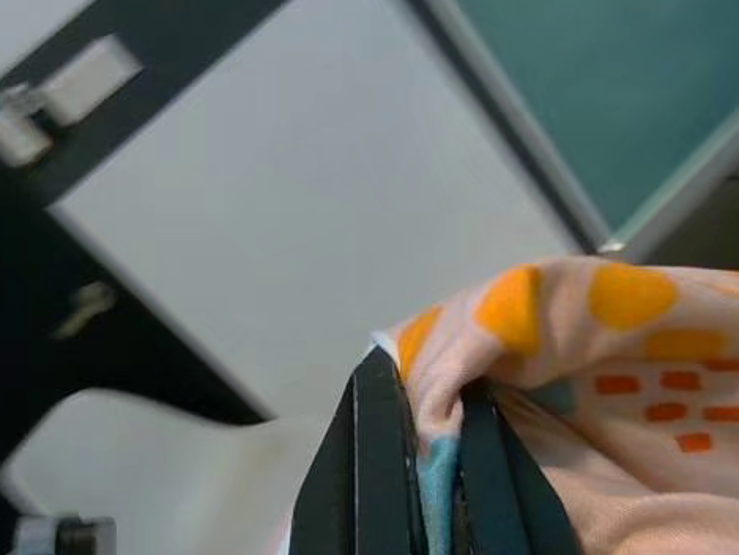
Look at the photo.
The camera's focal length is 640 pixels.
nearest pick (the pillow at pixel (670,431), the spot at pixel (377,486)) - The spot at pixel (377,486)
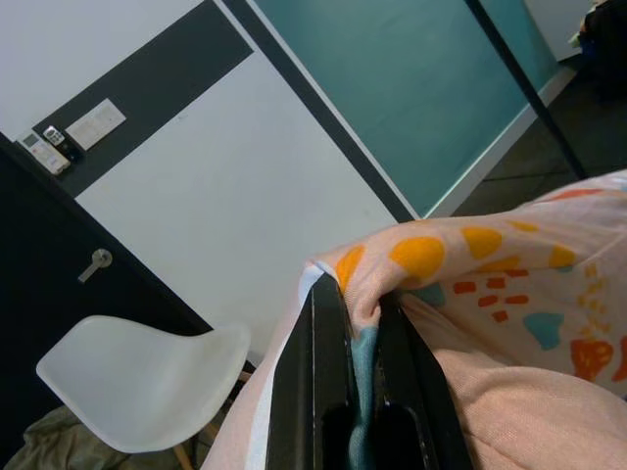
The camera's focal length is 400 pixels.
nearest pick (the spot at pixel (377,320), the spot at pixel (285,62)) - The spot at pixel (377,320)
